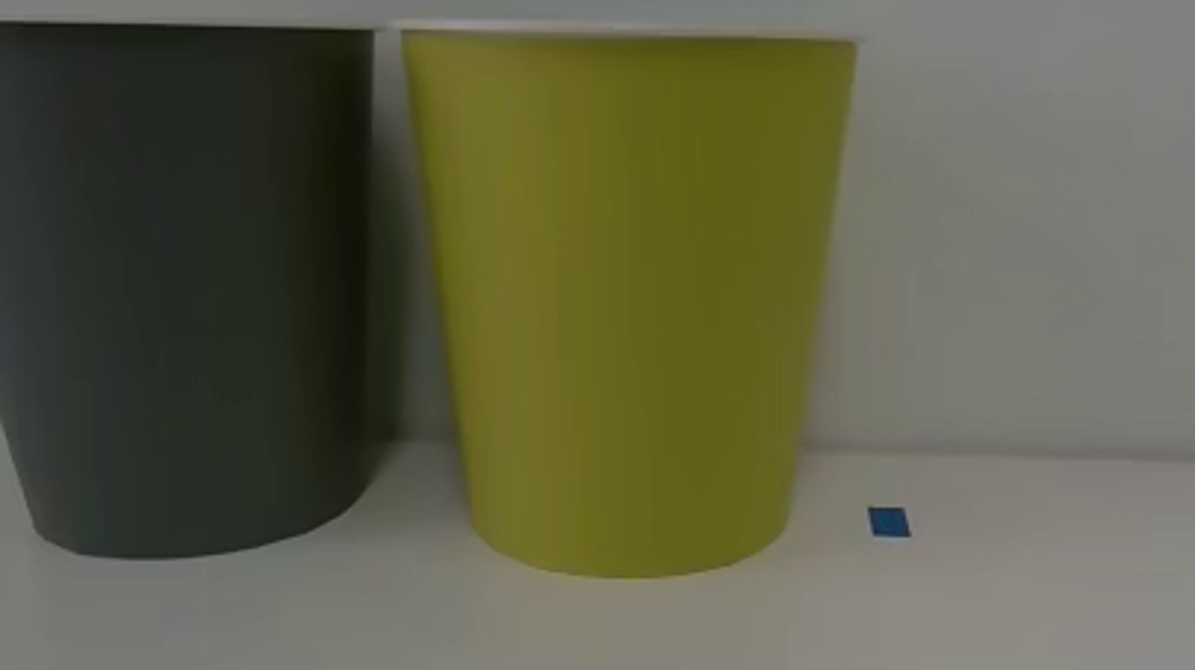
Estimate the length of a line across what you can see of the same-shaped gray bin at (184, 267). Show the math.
Physical size ≈ 22.6 cm
Edges: (185, 28), (185, 553)
Apparent size = 553 − 28 = 525 px
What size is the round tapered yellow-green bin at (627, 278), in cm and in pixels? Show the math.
Physical size ≈ 22.6 cm
Edges: (619, 574), (630, 31)
Apparent size = √((630 − 619)² + (574 − 31)²) = 543 px
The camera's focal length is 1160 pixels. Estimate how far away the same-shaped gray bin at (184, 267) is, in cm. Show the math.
Distance = focal length × physical size / apparent size = 1160 × 22.6 / 525 = 49.9 cm
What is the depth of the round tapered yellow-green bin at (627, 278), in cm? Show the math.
Distance = focal length × physical size / apparent size = 1160 × 22.6 / 543 = 48.3 cm
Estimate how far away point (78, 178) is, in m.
0.442
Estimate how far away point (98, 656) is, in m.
0.436
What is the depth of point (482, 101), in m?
0.435
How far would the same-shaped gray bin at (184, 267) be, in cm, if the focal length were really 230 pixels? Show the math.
Distance = focal length × physical size / apparent size = 230 × 22.6 / 525 = 9.9 cm
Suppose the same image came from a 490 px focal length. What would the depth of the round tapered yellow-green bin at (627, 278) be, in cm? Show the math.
Distance = focal length × physical size / apparent size = 490 × 22.6 / 543 = 20.4 cm
